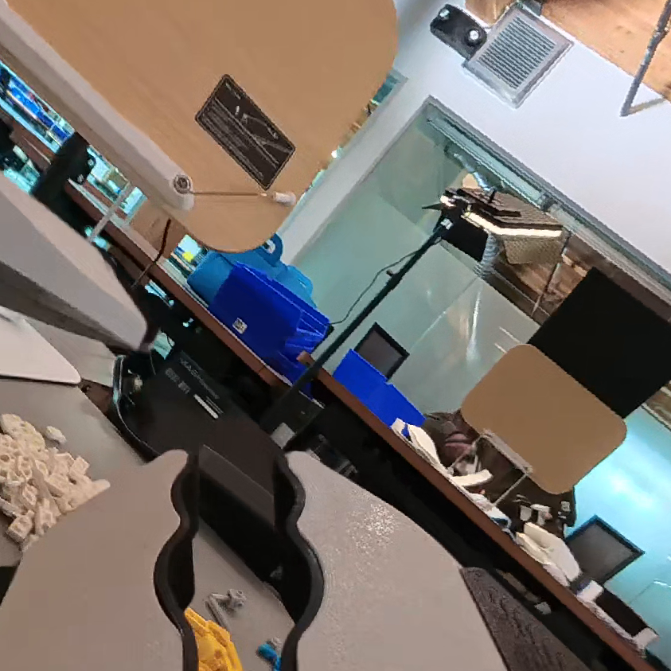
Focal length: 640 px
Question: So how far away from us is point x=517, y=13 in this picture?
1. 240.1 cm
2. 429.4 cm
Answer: 2. 429.4 cm

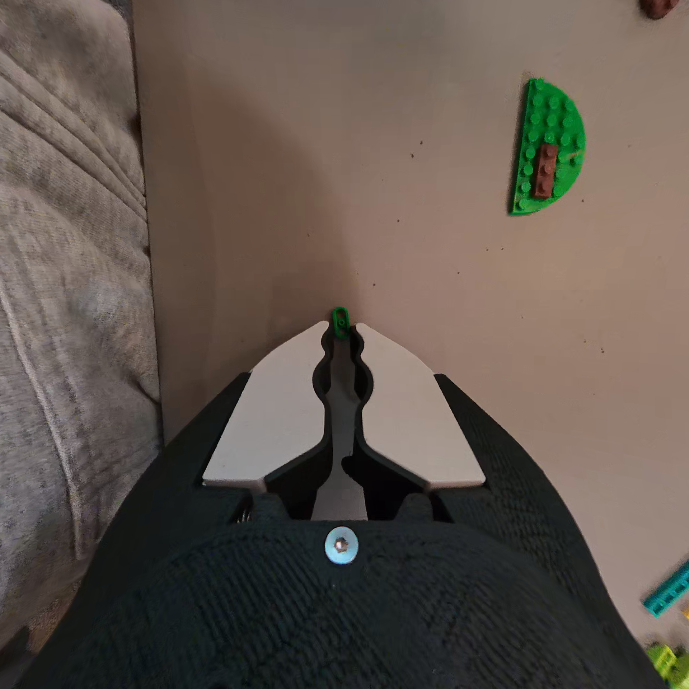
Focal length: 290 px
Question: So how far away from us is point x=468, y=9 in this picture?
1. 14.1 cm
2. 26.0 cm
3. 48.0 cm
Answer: 1. 14.1 cm

